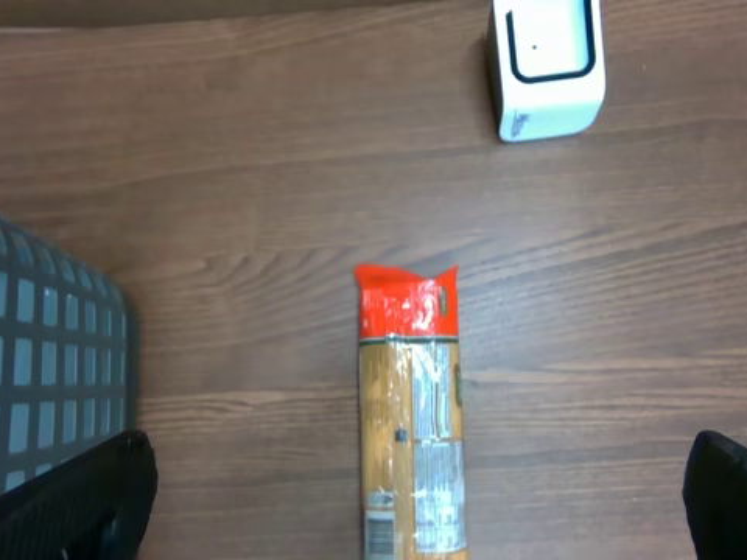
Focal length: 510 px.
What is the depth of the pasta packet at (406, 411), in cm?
42.4
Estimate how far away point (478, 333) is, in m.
0.45
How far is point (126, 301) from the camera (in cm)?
44.3
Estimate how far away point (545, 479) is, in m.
0.43
